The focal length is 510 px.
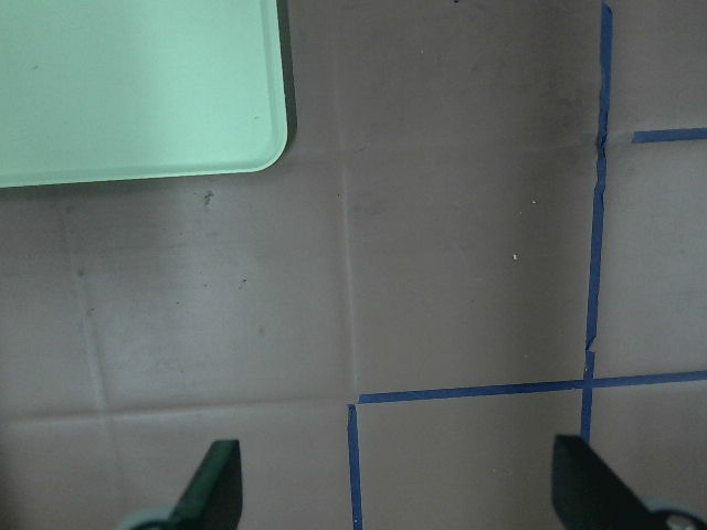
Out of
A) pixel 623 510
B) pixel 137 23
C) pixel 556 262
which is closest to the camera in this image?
pixel 623 510

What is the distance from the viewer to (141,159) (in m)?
0.444

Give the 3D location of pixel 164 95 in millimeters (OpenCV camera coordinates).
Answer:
(-161, -144, 431)

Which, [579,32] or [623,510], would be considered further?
[579,32]

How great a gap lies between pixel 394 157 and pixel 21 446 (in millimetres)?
465

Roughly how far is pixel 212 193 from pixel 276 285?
10.0 cm

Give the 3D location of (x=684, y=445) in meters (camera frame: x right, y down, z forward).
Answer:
(0.344, 0.187, 0.533)

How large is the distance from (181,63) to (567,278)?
0.393 meters

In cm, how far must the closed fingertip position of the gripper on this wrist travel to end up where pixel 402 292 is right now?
32.4

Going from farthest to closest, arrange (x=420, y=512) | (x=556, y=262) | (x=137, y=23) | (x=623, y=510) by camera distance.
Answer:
(x=420, y=512) → (x=556, y=262) → (x=137, y=23) → (x=623, y=510)

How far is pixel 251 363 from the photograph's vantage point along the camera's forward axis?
1.624 feet

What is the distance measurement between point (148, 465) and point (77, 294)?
0.188 metres

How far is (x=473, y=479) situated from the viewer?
53.4 centimetres

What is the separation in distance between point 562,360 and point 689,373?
13.3 cm

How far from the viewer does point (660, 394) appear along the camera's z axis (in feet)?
1.695

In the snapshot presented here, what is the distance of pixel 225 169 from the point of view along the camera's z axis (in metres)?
0.444

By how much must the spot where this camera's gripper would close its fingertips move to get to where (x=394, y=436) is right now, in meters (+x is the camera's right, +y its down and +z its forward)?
(0.028, 0.114, 0.359)

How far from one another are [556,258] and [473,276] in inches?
3.09

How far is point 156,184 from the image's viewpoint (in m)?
0.450

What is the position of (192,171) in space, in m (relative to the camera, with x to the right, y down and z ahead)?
(-0.140, -0.082, 0.441)

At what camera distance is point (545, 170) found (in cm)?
45.7

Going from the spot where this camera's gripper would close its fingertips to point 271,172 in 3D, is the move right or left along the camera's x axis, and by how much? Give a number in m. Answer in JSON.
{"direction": "left", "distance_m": 0.086}

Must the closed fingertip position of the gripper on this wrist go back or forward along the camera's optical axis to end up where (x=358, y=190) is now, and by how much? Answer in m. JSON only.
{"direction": "forward", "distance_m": 0.296}

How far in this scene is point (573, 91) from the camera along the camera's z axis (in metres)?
0.441

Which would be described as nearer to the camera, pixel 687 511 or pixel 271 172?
pixel 271 172

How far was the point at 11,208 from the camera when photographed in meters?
0.451

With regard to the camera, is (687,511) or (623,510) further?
(687,511)
